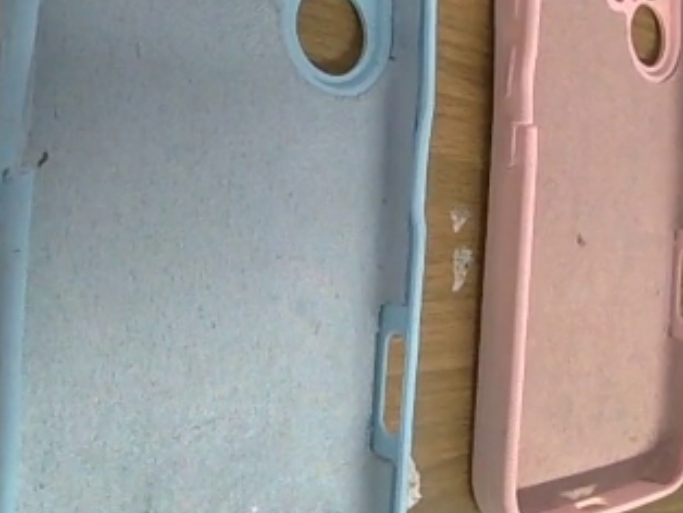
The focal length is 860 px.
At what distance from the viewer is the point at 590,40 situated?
19.9 cm

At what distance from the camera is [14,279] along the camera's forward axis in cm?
11.2

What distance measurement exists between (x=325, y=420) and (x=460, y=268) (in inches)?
1.84

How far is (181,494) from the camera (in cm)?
14.0

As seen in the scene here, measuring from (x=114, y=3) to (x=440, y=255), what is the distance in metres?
0.085

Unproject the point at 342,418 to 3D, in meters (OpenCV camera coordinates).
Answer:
(0.000, 0.030, 0.160)

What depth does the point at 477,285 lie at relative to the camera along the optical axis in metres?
0.187

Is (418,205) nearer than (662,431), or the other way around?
(418,205)

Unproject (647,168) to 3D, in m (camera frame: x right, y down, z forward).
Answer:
(0.078, -0.023, 0.217)

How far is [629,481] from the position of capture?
8.74 inches

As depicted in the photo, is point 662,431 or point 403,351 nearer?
point 403,351

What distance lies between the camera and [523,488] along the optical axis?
19.7 cm

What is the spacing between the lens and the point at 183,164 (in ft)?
0.440

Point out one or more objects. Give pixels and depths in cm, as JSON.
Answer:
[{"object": "empty blue case", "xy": [205, 266], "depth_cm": 13.8}]

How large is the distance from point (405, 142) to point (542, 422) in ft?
0.257

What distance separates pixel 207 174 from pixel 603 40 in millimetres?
113

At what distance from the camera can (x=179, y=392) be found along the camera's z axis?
138 mm

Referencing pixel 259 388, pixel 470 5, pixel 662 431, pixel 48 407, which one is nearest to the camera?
pixel 48 407
